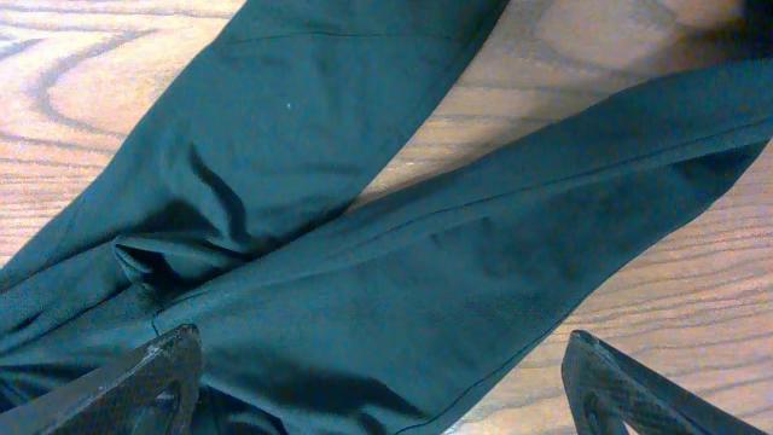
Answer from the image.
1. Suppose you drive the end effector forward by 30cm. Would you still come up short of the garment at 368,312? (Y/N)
N
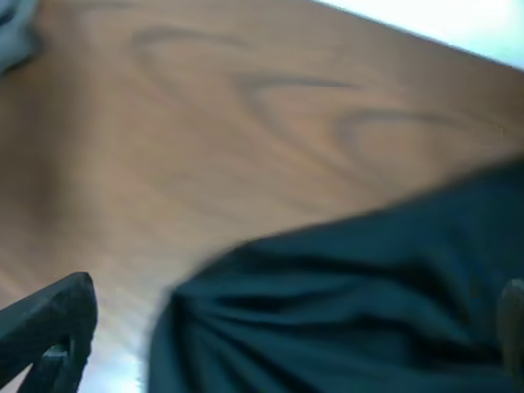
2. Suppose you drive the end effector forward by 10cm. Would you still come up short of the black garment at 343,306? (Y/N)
Y
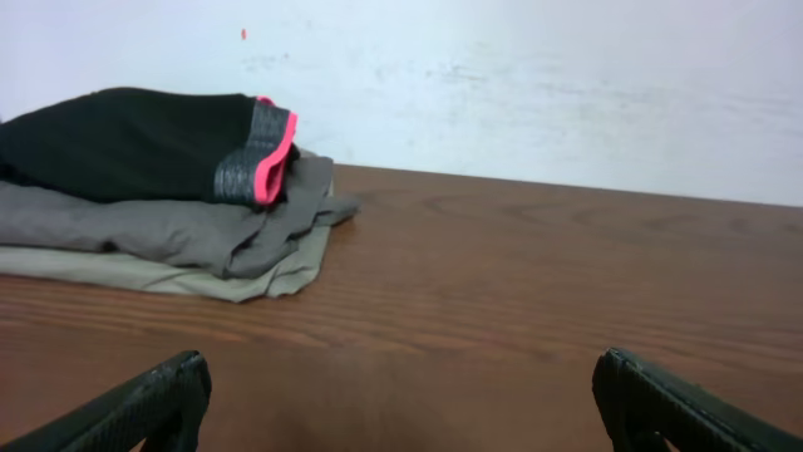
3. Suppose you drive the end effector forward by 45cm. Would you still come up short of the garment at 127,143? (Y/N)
N
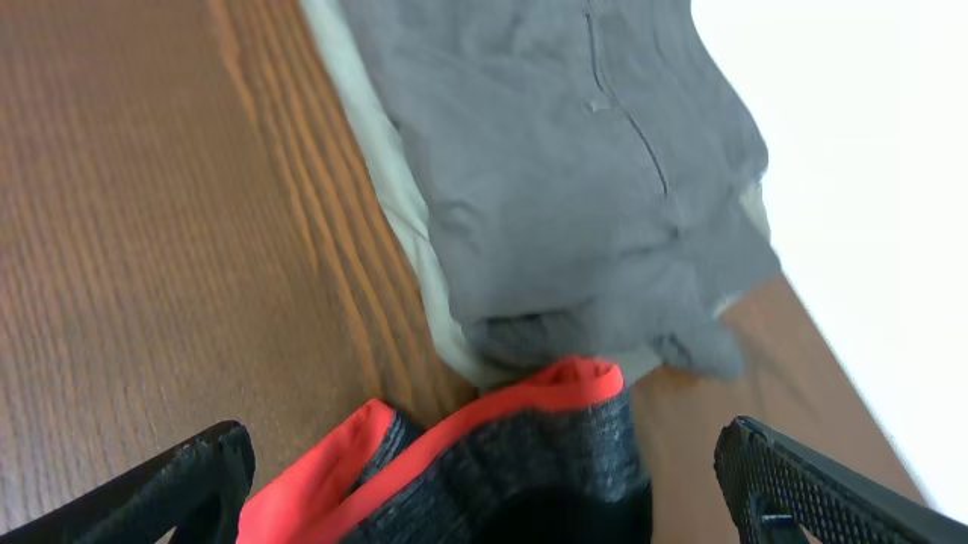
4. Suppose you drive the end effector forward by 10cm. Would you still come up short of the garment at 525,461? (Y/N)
N
